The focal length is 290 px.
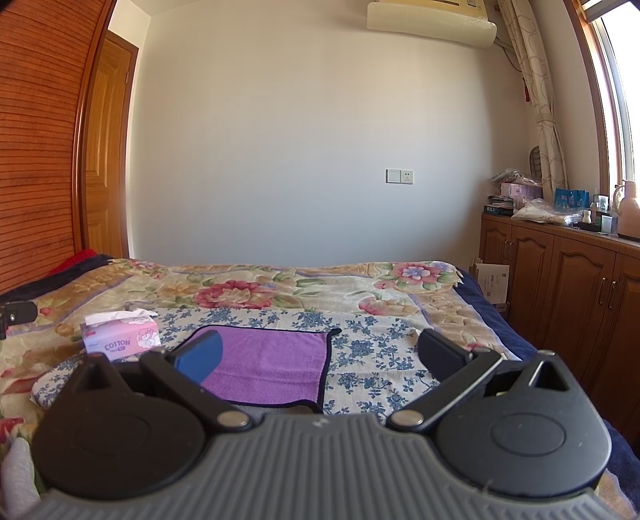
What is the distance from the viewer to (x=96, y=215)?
1.499 meters

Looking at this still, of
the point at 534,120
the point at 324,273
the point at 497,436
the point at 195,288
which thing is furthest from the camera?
the point at 534,120

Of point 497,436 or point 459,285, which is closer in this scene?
point 497,436

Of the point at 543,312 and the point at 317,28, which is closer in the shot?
the point at 543,312

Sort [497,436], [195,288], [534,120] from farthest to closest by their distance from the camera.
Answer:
1. [534,120]
2. [195,288]
3. [497,436]

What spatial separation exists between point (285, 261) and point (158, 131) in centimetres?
131.9

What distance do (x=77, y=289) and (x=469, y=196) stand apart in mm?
2077

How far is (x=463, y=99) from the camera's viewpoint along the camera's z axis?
5.195ft

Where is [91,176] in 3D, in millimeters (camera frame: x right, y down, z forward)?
(-1469, -547, 1411)

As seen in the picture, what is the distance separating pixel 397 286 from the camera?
96.6 centimetres

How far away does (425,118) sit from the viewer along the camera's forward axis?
1.638 m

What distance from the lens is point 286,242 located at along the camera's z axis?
73.42 inches

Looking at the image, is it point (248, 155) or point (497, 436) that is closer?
point (497, 436)

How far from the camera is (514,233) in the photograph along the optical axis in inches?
52.90

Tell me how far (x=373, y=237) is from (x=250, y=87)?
1263mm

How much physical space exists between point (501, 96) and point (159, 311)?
7.471 ft

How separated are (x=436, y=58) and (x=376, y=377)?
6.596 feet

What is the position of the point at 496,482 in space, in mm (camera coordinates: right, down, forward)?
(30, 38, 33)

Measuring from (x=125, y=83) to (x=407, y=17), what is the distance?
1996 mm

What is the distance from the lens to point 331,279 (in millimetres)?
1017

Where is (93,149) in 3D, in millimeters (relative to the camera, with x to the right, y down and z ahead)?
(-1471, -729, 1381)

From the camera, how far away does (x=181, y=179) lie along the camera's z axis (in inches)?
70.81

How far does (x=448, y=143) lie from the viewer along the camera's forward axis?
1662mm
